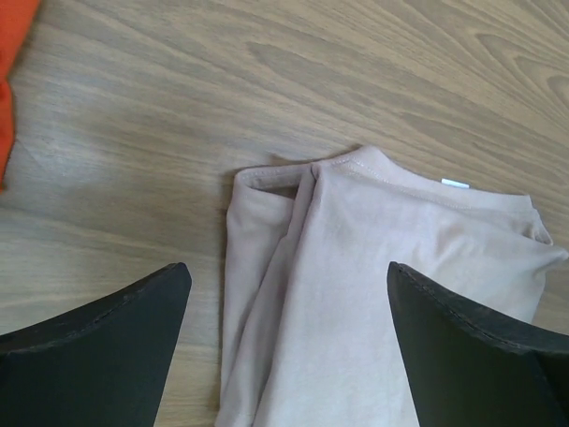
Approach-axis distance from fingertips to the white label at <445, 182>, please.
Roughly 124 mm.
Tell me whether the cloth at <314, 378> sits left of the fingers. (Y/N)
N.
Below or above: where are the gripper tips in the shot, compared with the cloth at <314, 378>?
Above.
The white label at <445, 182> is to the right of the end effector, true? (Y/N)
Y.
